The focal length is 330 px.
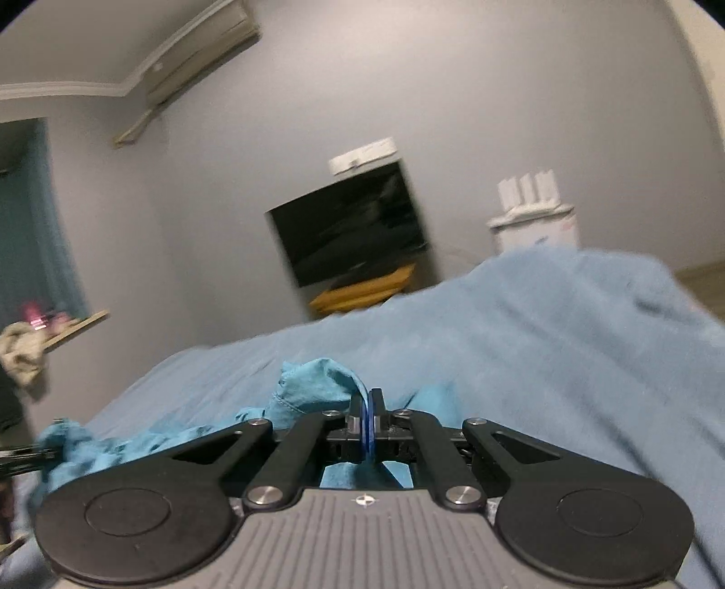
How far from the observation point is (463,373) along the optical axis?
470 millimetres

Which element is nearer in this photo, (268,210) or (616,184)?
(616,184)

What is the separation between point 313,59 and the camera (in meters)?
1.707

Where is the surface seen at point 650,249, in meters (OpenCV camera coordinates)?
(1.761, -0.438, 1.560)

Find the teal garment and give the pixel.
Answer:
[313,385]

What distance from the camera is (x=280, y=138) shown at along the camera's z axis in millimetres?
1937

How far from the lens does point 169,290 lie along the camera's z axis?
2426 millimetres

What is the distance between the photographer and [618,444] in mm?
240

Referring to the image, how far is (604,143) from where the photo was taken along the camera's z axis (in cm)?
144.9

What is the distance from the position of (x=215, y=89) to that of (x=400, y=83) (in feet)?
4.455

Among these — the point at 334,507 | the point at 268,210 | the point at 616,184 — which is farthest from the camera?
the point at 268,210

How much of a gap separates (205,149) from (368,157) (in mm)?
1235

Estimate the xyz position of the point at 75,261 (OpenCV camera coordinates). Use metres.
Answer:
(-1.972, -0.396, 1.666)

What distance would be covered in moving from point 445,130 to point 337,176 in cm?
69.7

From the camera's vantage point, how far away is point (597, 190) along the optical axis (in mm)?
1561

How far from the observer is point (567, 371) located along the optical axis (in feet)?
1.182

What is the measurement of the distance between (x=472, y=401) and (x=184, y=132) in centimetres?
272.8
